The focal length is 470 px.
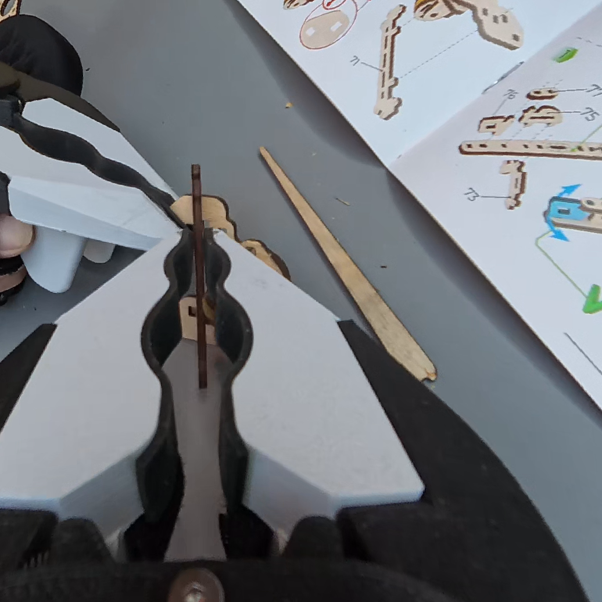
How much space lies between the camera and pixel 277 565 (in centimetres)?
5.6

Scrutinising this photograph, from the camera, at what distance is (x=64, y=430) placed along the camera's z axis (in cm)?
6.9

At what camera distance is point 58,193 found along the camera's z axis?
0.459ft

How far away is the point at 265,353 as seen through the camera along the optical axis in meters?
0.09

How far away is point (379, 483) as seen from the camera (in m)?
0.07

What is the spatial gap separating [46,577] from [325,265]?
0.13 metres

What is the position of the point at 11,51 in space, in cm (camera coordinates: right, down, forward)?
(-17.7, -15.4, 25.0)

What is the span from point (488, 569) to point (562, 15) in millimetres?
155

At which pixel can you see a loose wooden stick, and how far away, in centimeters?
(340,265), 16.3 centimeters

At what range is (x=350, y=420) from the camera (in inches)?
3.13

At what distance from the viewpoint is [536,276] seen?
13.8 cm

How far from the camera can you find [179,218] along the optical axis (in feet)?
0.51

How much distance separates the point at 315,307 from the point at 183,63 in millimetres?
173

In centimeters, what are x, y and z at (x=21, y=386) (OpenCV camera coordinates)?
(-4.8, 1.5, 7.4)

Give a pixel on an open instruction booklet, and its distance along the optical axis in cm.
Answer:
(551,18), 15.2 cm
